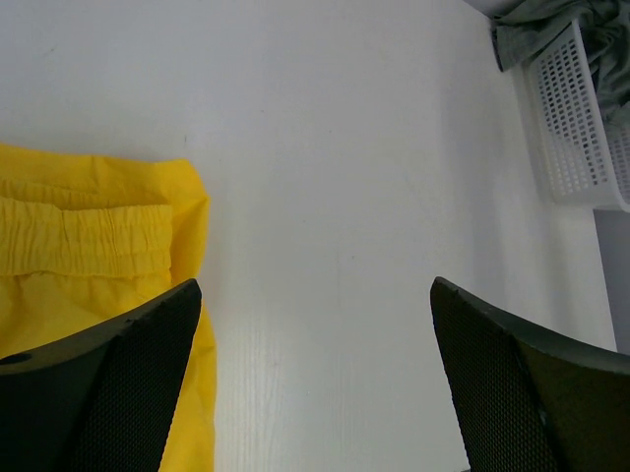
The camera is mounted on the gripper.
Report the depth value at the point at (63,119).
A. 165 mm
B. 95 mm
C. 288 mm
C. 288 mm
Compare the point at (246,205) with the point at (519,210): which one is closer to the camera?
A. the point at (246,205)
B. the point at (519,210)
A. the point at (246,205)
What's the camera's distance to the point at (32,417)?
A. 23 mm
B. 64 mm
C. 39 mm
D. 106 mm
B. 64 mm
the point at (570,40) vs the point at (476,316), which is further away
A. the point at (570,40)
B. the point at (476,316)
A. the point at (570,40)
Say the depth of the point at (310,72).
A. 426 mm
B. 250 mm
A. 426 mm
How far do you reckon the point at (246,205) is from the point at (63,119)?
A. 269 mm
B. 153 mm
B. 153 mm
